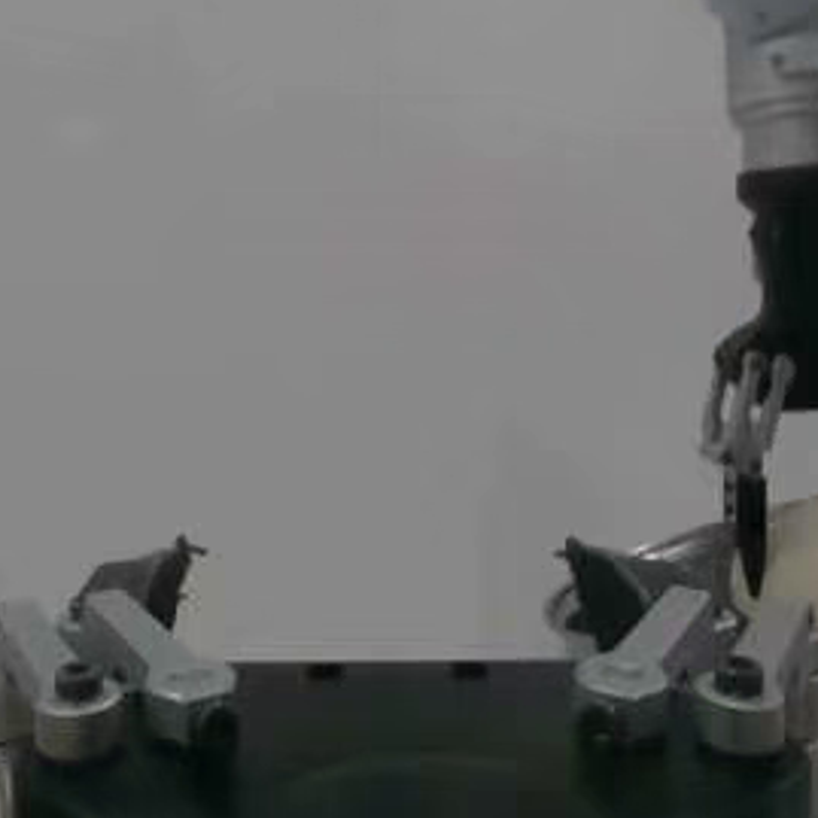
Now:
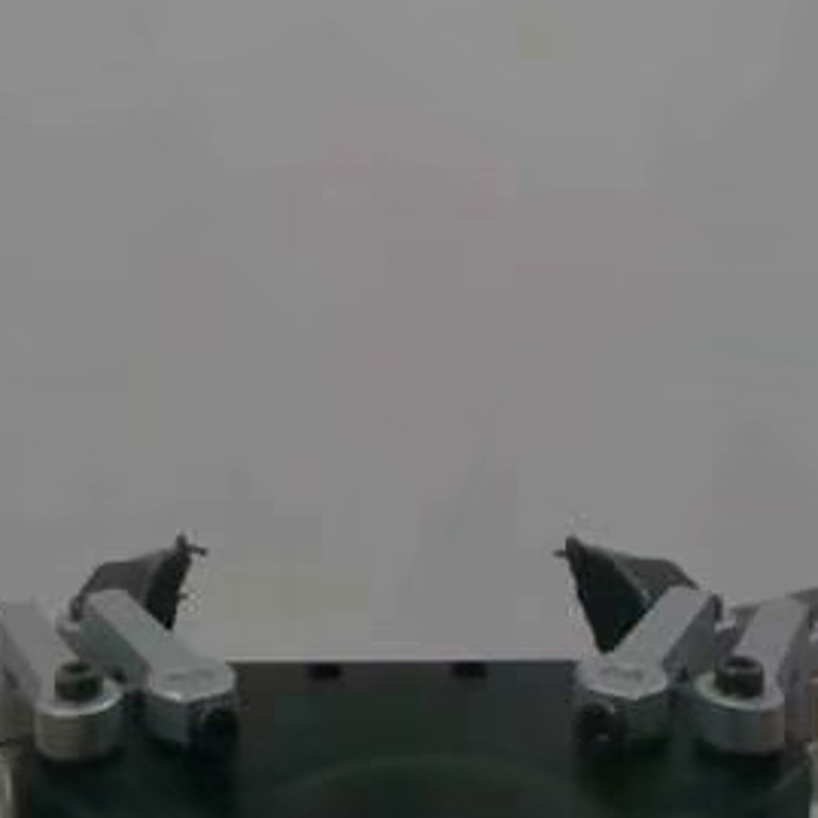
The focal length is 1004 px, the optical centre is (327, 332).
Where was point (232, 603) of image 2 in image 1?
[231, 522]
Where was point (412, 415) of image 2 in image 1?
[407, 336]
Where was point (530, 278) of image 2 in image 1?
[525, 200]
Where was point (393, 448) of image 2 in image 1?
[389, 370]
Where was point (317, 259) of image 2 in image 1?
[312, 182]
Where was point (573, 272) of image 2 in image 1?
[567, 193]
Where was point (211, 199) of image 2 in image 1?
[205, 121]
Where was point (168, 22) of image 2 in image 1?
out of view
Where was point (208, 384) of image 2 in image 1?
[204, 307]
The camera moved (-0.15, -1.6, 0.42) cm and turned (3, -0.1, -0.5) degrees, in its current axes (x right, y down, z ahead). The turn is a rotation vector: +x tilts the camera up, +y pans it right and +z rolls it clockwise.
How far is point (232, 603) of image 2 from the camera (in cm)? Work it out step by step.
Match in image 1: (231, 522)
Lens distortion: small
Corrected for the turn = (231, 522) rotated by (-3, 0.1, 0.5) degrees = (230, 576)
Parallax in y = 576 − 603 = -27 px
Pixels from centre = 576 − 332 = 244 px
Depth = (focal length × move down − pixels from centre × move ahead) ÷ parallax = (1004 × (-1.6) − 244 × 0.42) ÷ (-27) = (-1606.4 − 102.48) ÷ (-27) = -1708.88 ÷ (-27) = 63.3 cm
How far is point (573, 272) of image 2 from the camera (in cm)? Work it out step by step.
Match in image 1: (567, 193)
Lens distortion: small
Corrected for the turn = (567, 193) rotated by (-3, 0.1, 0.5) degrees = (568, 248)
Parallax in y = 248 − 272 = -24 px
Pixels from centre = 248 − 332 = -84 px
Depth = (focal length × move down − pixels from centre × move ahead) ÷ parallax = (1004 × (-1.6) − (-84) × 0.42) ÷ (-24) = (-1606.4 − (-35.28)) ÷ (-24) = -1571.12 ÷ (-24) = 65.5 cm
